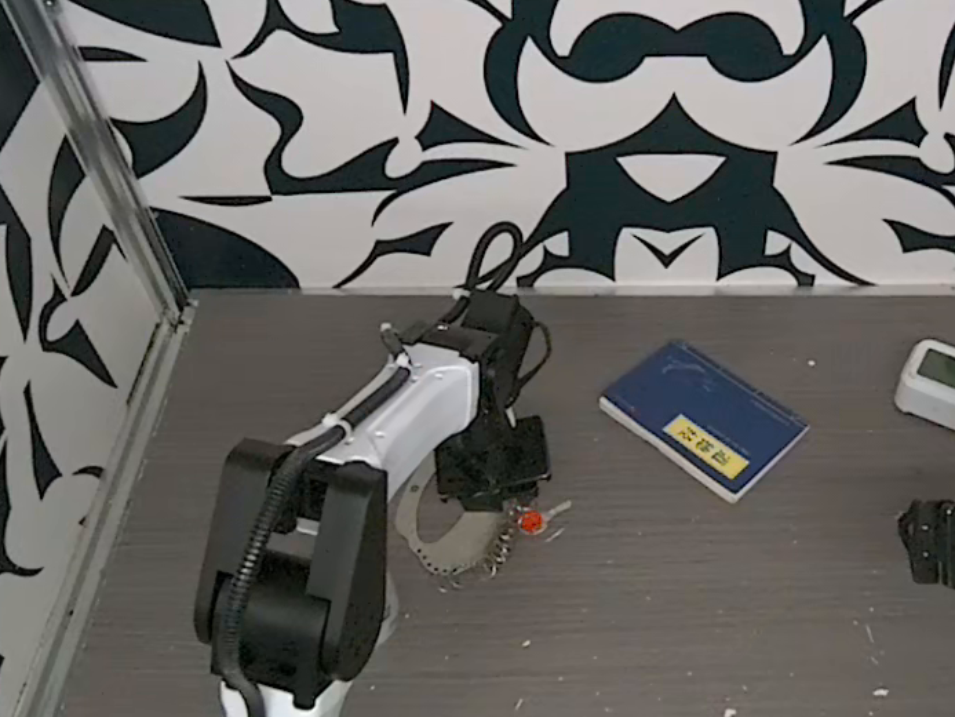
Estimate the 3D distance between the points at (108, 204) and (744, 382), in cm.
71.5
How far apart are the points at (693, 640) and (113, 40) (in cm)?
80.2
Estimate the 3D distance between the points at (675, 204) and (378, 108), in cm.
33.9
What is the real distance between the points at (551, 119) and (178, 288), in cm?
51.1
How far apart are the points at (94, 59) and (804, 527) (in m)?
0.84
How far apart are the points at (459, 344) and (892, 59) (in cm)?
56.5
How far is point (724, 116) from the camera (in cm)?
109.9
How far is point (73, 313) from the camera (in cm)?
107.4
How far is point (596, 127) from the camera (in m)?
1.10
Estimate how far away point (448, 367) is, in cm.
73.6
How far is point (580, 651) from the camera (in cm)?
95.0
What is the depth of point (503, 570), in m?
1.00
